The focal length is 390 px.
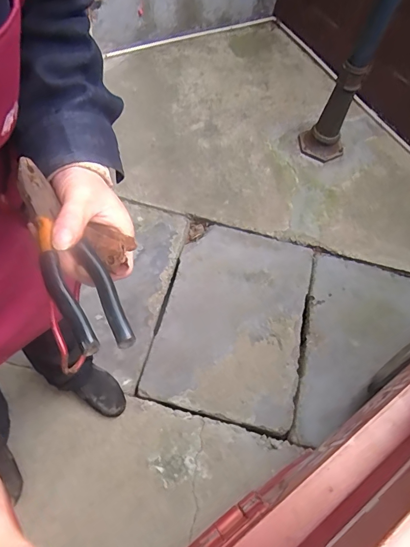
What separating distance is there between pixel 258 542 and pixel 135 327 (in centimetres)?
94.8

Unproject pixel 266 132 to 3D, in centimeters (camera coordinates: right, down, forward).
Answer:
(27.9, -64.3, 178.8)

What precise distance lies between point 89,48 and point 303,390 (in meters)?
1.122

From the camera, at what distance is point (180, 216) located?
1.552 m

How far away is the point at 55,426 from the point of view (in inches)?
44.27

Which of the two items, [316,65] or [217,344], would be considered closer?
[217,344]

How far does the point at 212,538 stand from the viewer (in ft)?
1.450

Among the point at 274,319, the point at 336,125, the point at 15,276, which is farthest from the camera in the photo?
the point at 336,125

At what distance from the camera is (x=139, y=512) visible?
1.029 m

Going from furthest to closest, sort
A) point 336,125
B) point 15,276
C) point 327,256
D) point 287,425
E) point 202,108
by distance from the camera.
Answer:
point 202,108, point 336,125, point 327,256, point 287,425, point 15,276

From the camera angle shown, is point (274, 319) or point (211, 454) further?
point (274, 319)

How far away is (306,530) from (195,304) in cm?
98.9

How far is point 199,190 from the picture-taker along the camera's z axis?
163.3 centimetres

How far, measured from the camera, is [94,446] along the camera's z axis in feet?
3.624

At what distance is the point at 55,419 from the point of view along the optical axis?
1.133 meters

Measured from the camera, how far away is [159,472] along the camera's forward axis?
3.511 feet

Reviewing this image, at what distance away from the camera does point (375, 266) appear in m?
1.498

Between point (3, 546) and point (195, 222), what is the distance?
1.359m

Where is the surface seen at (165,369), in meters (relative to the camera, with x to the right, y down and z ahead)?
(-0.126, 0.301, 1.233)

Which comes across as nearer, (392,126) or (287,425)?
(287,425)

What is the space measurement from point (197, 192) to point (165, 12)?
3.661ft

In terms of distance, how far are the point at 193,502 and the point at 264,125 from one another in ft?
5.074

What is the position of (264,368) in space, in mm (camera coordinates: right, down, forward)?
(188, 299, 1232)
